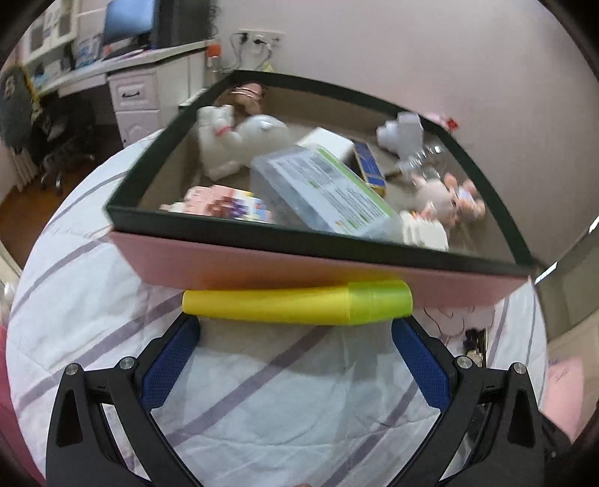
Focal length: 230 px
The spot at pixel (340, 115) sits 24 cm from the camera.
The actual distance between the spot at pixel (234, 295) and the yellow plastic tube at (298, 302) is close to 3 cm.
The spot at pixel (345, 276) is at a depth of 10 cm.
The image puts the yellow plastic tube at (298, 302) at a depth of 9 cm.
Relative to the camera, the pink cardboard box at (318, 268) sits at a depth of 9 cm.
